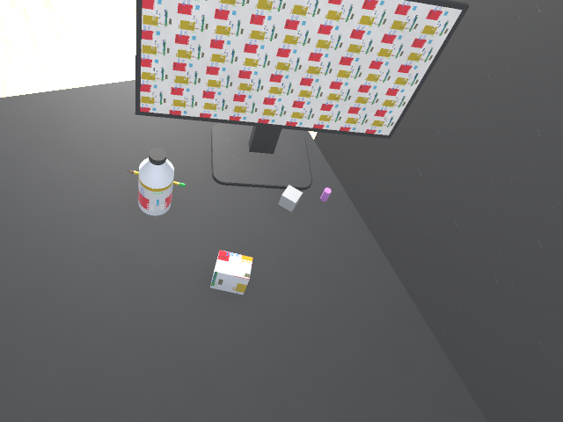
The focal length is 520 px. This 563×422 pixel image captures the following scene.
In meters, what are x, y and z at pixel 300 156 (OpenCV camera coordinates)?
(0.043, -0.124, 1.168)

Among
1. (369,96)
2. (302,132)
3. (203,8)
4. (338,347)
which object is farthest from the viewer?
(302,132)

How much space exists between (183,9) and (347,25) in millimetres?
275

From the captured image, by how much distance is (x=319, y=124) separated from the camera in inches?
42.23

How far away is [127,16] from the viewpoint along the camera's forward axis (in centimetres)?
240.3

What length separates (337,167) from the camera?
1686 millimetres

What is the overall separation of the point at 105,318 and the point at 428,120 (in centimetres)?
87.0

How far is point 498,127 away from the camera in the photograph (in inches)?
43.00

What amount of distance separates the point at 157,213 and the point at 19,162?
28.4 centimetres

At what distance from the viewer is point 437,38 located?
916 mm

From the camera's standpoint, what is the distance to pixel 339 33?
2.915 ft

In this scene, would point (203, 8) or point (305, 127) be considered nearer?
point (203, 8)

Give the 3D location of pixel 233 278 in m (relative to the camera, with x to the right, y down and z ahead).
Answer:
(-0.084, 0.118, 0.904)

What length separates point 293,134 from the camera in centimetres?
120.2

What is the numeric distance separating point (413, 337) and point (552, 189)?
15.72 inches

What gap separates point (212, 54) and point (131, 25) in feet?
5.517

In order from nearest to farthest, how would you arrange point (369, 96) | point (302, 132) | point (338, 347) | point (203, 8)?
point (203, 8) < point (338, 347) < point (369, 96) < point (302, 132)

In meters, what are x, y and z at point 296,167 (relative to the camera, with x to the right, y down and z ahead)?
(0.032, -0.097, 1.146)

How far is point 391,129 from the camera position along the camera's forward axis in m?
1.108

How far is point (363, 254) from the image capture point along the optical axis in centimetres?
106.8

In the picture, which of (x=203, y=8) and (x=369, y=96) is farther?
(x=369, y=96)

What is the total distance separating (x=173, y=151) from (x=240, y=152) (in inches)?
5.65

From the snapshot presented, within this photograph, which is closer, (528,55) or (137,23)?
(137,23)
